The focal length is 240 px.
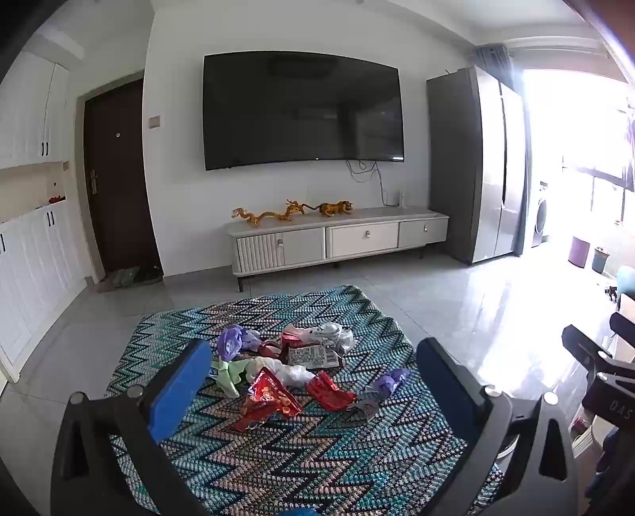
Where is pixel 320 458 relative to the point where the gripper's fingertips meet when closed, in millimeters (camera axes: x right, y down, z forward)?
(7, 202, 104)

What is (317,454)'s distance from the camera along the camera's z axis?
241 millimetres

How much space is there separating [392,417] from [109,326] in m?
1.759

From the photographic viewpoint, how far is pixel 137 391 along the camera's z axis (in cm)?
6.2

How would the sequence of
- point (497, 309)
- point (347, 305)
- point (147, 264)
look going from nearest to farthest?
point (347, 305), point (497, 309), point (147, 264)

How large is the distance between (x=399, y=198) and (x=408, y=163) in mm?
345

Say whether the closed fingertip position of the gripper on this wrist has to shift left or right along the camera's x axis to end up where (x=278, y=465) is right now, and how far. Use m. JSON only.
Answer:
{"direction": "left", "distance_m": 0.044}

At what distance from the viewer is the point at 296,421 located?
0.290 metres

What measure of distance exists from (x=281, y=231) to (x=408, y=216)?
1009 mm

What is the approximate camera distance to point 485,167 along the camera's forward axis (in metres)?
1.469

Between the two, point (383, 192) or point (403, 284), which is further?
point (383, 192)

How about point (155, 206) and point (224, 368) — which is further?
point (155, 206)

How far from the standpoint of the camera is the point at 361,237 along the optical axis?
173.6 centimetres

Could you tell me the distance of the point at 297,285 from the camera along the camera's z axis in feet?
5.399

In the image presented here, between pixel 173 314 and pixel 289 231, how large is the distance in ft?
3.591

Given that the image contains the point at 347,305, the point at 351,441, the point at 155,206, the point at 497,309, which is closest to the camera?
the point at 351,441

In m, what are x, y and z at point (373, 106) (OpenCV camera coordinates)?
(0.474, -1.279, 1.602)

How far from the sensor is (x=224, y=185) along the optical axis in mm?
1563

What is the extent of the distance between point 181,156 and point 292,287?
1.219 m

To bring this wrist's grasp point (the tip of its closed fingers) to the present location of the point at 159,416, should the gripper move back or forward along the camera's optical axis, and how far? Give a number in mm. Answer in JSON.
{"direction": "back", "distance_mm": 72}

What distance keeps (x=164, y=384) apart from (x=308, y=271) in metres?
1.767

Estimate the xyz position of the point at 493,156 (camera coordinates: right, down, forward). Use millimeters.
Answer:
(1482, -915, 1456)

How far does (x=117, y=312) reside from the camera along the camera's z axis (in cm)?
132.6

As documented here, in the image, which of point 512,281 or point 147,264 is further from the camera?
point 147,264

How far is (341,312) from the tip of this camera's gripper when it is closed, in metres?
0.411

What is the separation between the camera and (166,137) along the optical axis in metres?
1.303

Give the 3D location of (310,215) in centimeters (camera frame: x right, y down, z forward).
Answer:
(-2.7, -37.6, 174.0)
